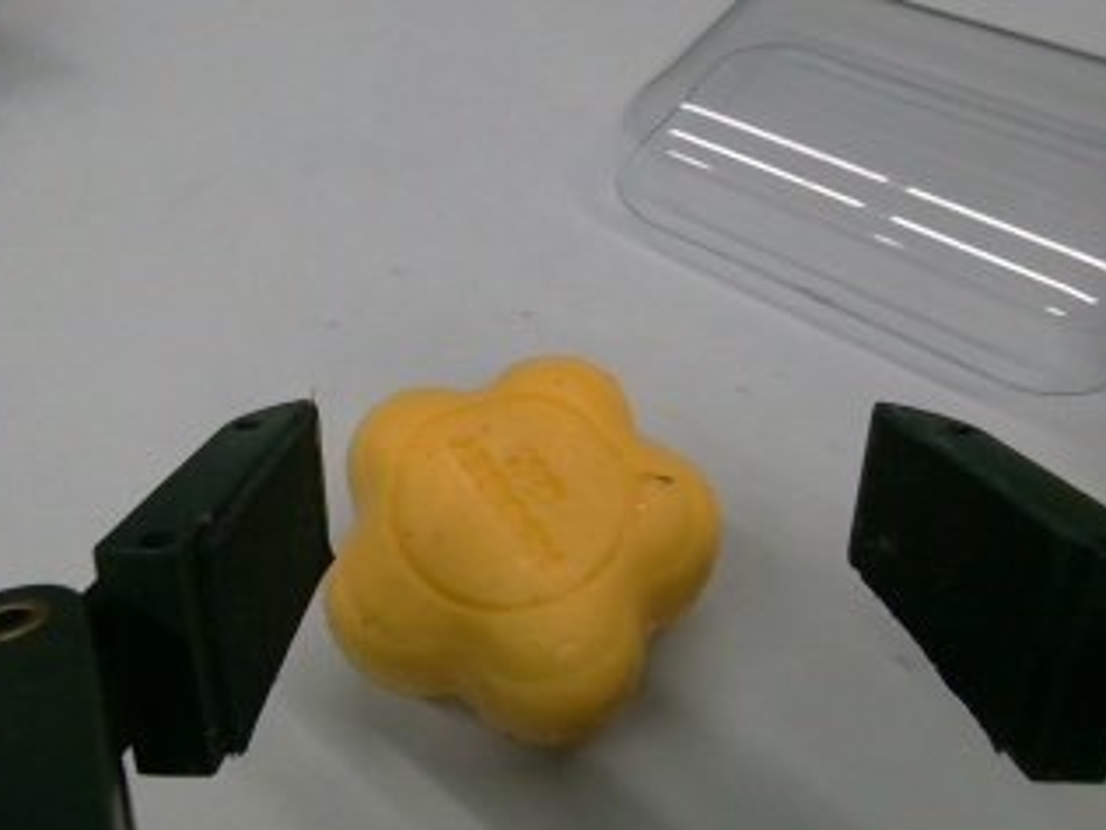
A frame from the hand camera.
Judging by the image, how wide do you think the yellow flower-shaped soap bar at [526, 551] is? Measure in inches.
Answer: roughly 2.3 in
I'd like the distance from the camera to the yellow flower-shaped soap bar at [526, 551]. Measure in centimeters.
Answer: roughly 11.3 cm
